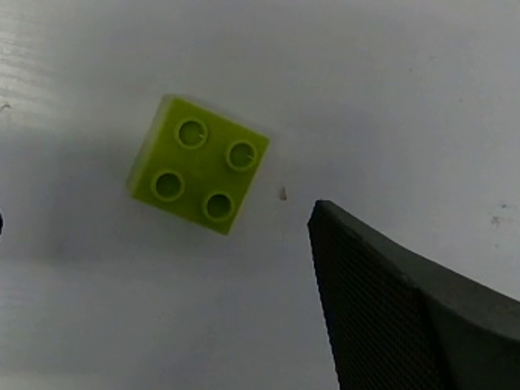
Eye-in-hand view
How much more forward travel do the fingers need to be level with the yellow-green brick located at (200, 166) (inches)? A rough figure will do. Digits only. 1
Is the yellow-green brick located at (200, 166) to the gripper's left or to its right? right
